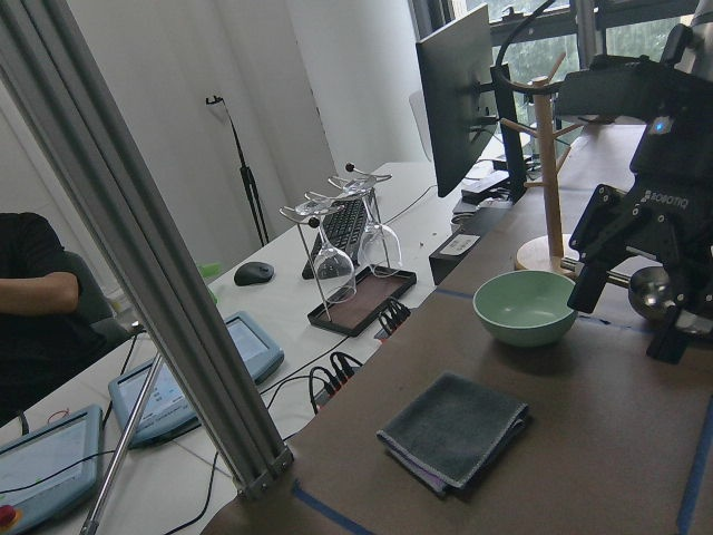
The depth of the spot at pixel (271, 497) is 0.574 m.
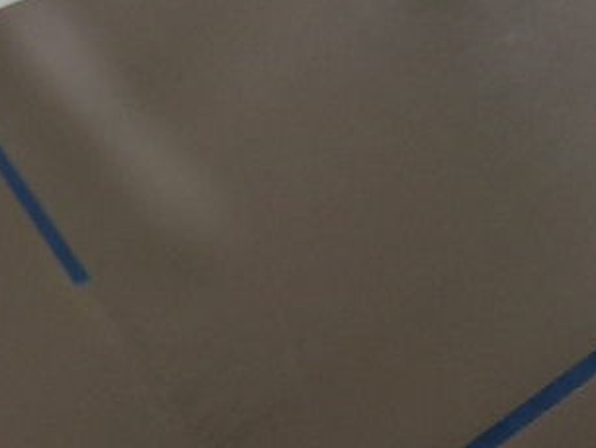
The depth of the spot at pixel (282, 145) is 0.536 m.
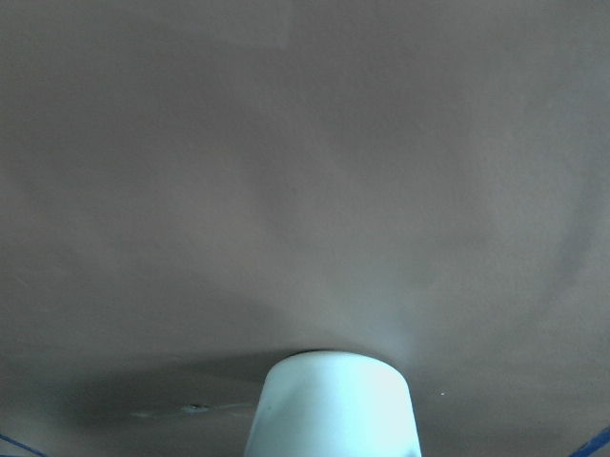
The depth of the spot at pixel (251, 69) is 0.080 m.
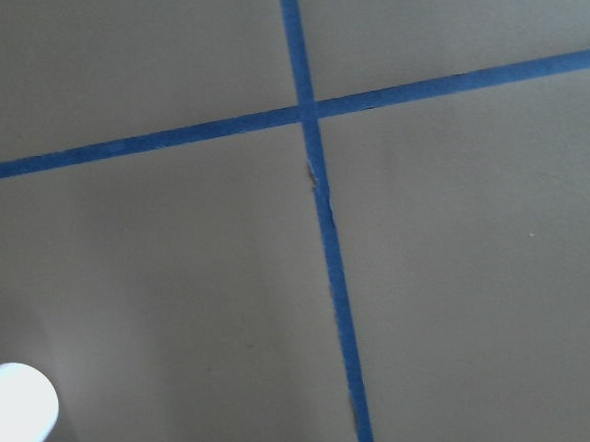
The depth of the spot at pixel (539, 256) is 0.284 m.
